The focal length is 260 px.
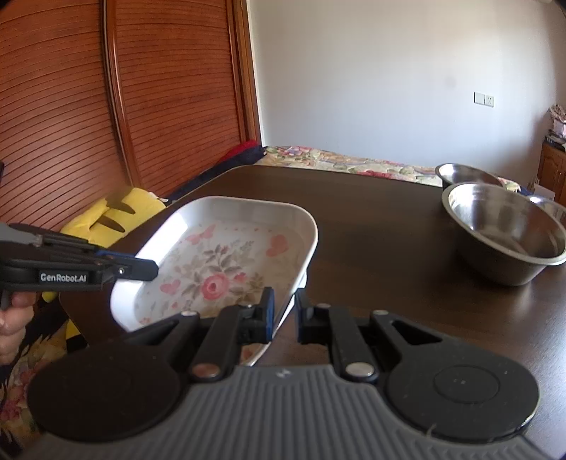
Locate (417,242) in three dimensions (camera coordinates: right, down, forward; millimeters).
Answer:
(157, 12, 285)

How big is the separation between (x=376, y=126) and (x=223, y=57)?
1310 millimetres

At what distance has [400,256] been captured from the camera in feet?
0.88

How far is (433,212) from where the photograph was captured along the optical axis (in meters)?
0.34

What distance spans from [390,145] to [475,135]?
721 mm

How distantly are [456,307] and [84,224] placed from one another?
76.0 cm

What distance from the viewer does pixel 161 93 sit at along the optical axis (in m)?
0.81

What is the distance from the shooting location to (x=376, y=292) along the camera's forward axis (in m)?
0.23

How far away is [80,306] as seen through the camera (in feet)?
0.73

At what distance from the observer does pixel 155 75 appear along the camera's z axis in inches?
29.82

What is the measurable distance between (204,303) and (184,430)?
127mm

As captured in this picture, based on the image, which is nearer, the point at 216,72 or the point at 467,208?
the point at 467,208

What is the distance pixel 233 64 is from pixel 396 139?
4.431 ft

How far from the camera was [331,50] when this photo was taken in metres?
1.67

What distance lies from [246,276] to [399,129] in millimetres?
2025

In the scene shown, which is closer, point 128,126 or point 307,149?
point 128,126

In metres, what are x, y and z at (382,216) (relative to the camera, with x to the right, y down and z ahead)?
(0.131, -0.021, 0.339)

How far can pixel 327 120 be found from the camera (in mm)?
2018

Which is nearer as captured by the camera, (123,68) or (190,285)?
(190,285)

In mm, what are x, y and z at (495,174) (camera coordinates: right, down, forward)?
(1648, -457, 1529)

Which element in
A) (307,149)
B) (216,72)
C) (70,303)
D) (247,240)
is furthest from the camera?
(307,149)

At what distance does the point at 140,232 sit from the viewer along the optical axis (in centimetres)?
35.9

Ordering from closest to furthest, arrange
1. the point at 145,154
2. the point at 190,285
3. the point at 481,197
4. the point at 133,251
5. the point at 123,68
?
the point at 190,285 < the point at 481,197 < the point at 133,251 < the point at 123,68 < the point at 145,154
